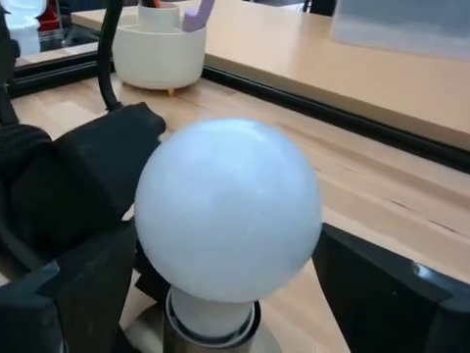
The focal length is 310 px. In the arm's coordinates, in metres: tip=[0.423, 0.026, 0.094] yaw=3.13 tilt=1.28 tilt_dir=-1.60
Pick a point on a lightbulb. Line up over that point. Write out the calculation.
Lightbulb: pixel (224, 206)
Spot straight below the gripper: below the image
Error right in the image: about -0.004 m
Error up in the image: about -0.014 m, after correcting for the viewing angle (in raw pixels, the point is above the landing spot)
Image right, in the arm's axes = (cos(yaw), sin(yaw)) = (cos(3.13), sin(3.13)) = (-1.000, 0.012)
Image up, in the arm's axes = (-sin(yaw), cos(yaw)) = (-0.012, -1.000)
Move = error right * image right + error up * image up = -0.004 * (-1.000, 0.012) + (-0.014) * (-0.012, -1.000) = (0.004, 0.014) m
Goal = tip + move = (0.423, 0.026) + (0.004, 0.014) = (0.427, 0.040) m
Distance to move = sqrt(0.004^2 + 0.014^2) = 0.015 m
Already lined up (within 0.02 m)? 0.015 < 0.02, so yes
